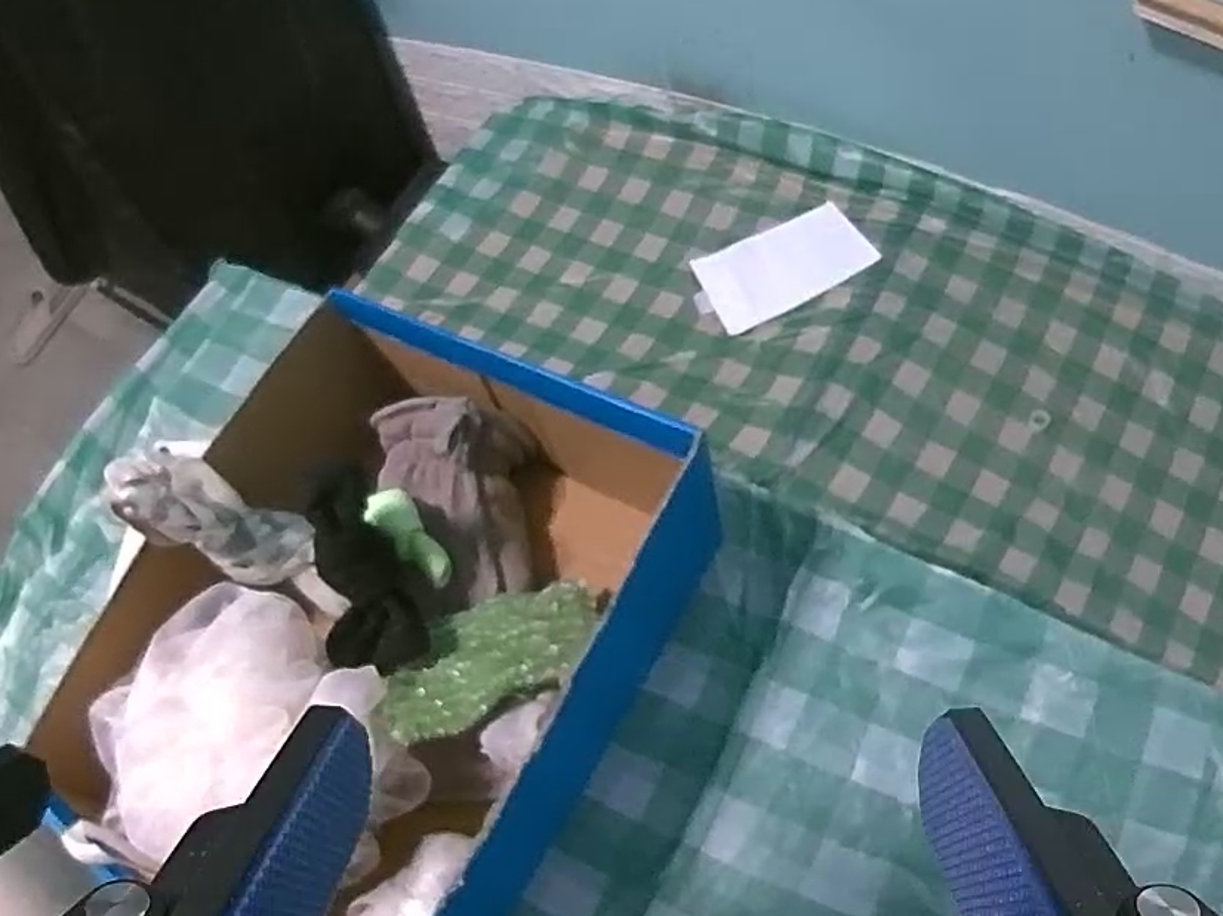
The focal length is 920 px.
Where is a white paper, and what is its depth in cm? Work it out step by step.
Pixel: (785, 268)
Endpoints: (697, 305), (863, 234)
Apparent size = √((863 − 697)² + (305 − 234)²) = 181 px
Real size ≈ 20.4 cm
Depth = focal length × real size ÷ apparent size = 920 × 20.4 ÷ 181 = 103.7 cm
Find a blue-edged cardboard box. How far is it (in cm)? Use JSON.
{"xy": [641, 598], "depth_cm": 38.3}
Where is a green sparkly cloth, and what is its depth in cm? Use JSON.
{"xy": [486, 665], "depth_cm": 39.9}
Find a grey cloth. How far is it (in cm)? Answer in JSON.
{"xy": [441, 458], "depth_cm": 46.5}
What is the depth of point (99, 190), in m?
0.963
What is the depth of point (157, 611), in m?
0.418
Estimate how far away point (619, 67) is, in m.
1.078
